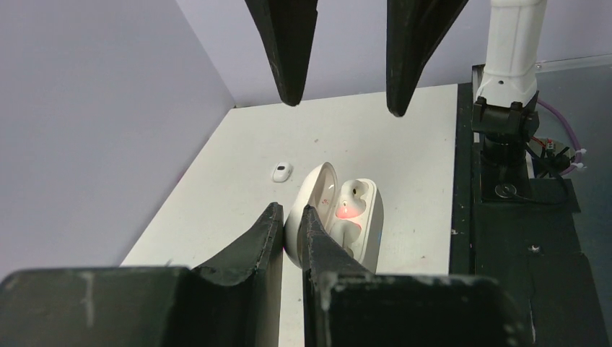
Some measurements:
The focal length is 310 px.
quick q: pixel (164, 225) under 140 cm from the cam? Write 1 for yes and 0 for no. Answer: 1
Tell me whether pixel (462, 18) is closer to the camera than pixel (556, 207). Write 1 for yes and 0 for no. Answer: 0
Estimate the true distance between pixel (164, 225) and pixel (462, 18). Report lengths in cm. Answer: About 84.4 cm.
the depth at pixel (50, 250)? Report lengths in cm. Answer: About 61.7 cm.
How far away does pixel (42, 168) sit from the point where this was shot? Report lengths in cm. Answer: About 60.2 cm.
